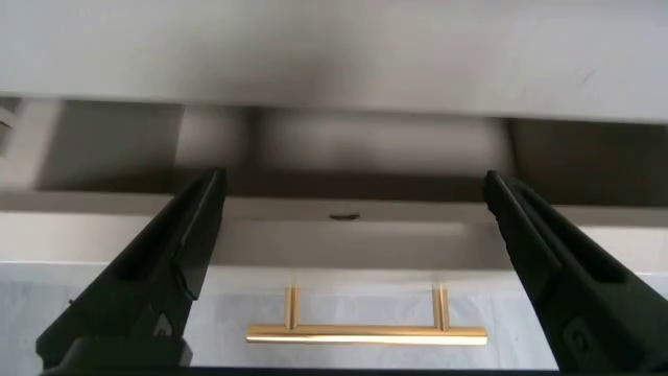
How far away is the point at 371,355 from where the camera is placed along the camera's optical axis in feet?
1.891

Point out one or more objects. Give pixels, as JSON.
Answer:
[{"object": "handle", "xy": [365, 334]}]

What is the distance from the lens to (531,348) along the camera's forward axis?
0.594 metres

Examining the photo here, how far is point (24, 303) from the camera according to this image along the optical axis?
0.583 m

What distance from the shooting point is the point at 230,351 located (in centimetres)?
56.8

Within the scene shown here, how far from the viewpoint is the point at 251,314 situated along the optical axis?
1.923ft

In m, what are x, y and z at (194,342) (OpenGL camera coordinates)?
(-0.231, -0.256, -0.565)

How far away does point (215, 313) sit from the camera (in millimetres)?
585

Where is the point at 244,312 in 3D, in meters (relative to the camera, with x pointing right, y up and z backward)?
(-0.153, -0.215, -0.588)

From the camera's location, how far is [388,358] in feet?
1.894

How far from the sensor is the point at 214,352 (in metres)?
0.566
